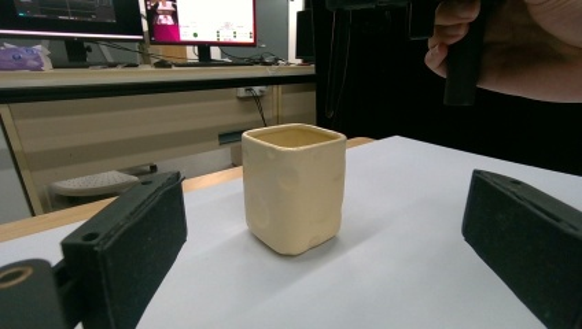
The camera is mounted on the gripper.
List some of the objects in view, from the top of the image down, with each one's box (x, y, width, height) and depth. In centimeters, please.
computer monitor: [143, 0, 114, 62]; 164.7 cm
computer monitor: [0, 0, 144, 63]; 135.3 cm
purple tissue pack: [0, 44, 52, 27]; 104.7 cm
white power outlet: [236, 86, 32, 11]; 157.5 cm
beige ceramic cup: [242, 123, 104, 132]; 24.7 cm
gray stool: [51, 171, 88, 26]; 165.0 cm

